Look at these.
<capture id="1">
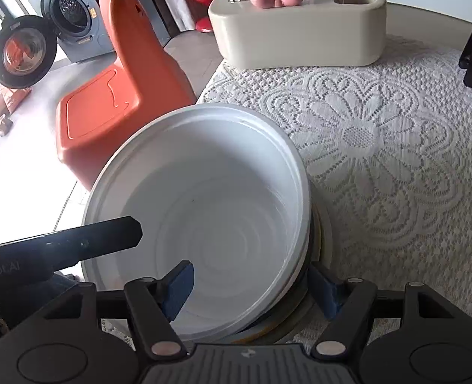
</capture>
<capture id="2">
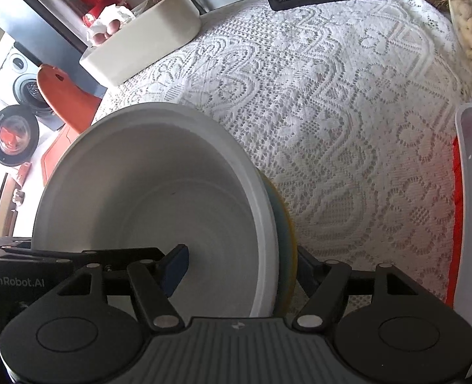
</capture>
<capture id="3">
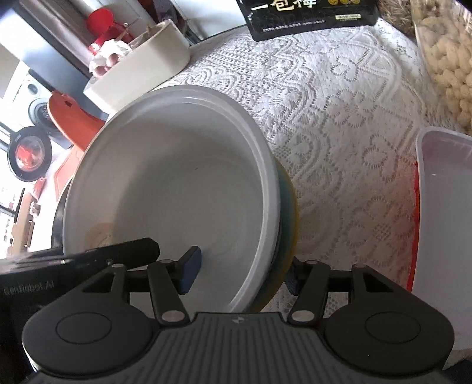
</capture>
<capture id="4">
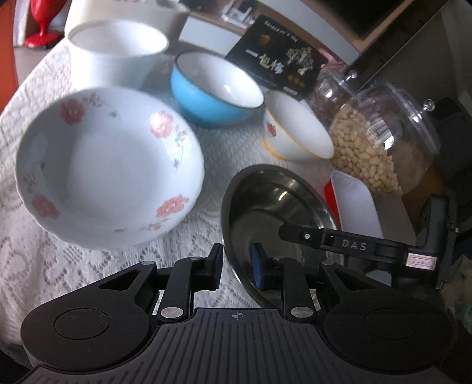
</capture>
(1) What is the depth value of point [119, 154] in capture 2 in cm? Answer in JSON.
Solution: {"estimate_cm": 12.3}
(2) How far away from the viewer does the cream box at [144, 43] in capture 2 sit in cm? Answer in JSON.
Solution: {"estimate_cm": 35.6}
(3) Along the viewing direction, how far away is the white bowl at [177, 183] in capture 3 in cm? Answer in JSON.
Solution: {"estimate_cm": 14.9}
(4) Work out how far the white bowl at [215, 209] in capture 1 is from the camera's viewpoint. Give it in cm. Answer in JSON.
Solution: {"estimate_cm": 18.4}
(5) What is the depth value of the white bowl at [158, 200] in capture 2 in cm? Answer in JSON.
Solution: {"estimate_cm": 15.3}
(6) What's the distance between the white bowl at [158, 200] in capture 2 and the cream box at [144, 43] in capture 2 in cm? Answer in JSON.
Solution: {"estimate_cm": 35.7}
